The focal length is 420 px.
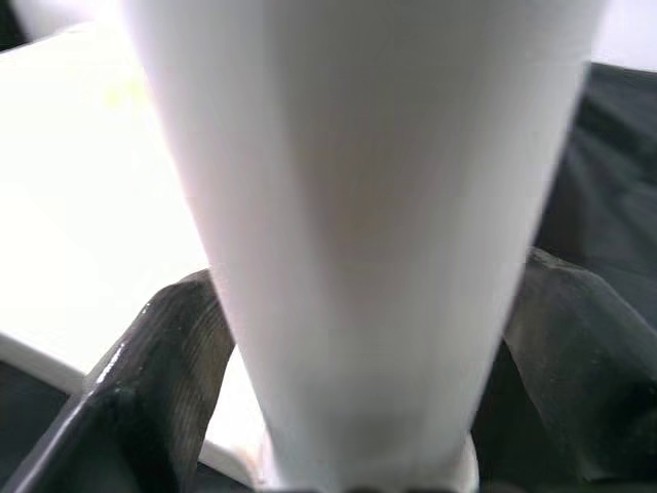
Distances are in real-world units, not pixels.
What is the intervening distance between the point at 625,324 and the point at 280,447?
0.204 ft

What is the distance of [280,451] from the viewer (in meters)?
0.080

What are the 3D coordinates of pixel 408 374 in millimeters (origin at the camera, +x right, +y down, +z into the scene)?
(12, 19, 61)

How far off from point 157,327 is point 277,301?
0.072ft

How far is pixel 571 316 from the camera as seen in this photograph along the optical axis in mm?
67

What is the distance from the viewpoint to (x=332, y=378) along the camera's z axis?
6.1 cm

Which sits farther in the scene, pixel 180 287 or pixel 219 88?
pixel 180 287

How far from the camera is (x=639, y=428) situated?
0.056 m

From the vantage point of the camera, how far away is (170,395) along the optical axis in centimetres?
6.1

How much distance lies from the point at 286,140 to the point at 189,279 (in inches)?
1.63

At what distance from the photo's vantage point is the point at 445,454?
0.080 meters

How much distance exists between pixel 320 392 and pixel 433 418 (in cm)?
2.2

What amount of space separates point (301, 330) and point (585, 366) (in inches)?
1.73

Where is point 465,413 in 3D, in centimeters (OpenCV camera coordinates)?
(2.6, 3.2, 7.8)

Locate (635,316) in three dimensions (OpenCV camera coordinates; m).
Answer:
(0.047, 0.011, 0.064)

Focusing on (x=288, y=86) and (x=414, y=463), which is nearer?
(x=288, y=86)

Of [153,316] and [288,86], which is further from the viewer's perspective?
[153,316]

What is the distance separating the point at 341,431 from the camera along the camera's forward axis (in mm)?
68

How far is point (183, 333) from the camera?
0.066m

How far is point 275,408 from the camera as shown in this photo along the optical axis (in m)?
0.071
